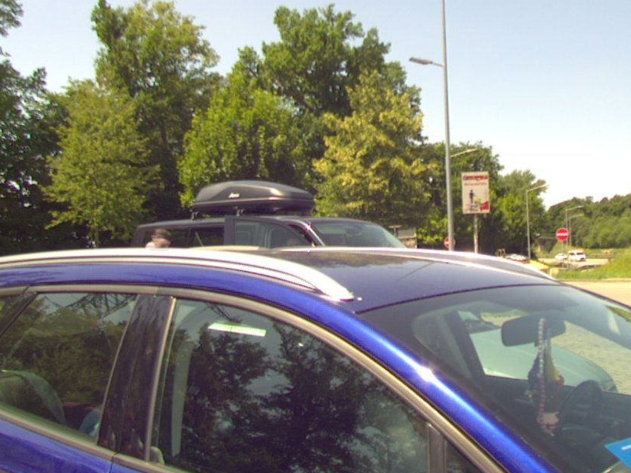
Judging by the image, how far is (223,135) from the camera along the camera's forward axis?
3510 centimetres

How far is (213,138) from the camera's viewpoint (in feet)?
118

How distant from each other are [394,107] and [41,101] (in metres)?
26.4

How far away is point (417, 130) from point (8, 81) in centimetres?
2835

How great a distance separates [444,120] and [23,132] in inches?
896

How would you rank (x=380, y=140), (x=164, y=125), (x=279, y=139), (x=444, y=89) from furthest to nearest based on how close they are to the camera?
1. (x=164, y=125)
2. (x=279, y=139)
3. (x=444, y=89)
4. (x=380, y=140)

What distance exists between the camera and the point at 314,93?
71216mm

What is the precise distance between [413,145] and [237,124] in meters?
12.5

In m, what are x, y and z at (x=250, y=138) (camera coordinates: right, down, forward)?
(-2.92, -4.33, 35.13)

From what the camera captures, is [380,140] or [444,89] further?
[444,89]

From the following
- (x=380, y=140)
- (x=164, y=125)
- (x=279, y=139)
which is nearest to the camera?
(x=380, y=140)

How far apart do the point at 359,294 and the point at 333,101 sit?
70143 millimetres

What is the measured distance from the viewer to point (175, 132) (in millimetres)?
54406

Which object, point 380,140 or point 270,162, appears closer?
point 380,140

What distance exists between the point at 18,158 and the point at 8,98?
12.9 ft

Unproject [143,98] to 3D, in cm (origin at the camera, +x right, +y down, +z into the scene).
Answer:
(-1004, -784, 4532)

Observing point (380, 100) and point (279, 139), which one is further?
point (279, 139)

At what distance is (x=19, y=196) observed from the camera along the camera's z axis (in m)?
40.5

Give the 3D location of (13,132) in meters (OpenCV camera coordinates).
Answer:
(-15.11, -5.04, 38.97)

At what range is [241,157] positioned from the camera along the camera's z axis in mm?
34871

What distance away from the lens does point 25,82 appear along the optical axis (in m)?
44.0

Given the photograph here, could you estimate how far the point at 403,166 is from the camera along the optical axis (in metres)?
23.3

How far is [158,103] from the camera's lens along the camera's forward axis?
43.7m
